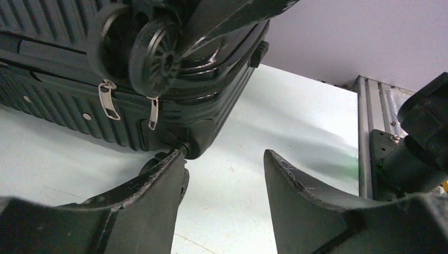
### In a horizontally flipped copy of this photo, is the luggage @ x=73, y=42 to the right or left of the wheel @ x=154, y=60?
right

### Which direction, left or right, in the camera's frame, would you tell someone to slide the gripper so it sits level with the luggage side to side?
left

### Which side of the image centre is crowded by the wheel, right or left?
left

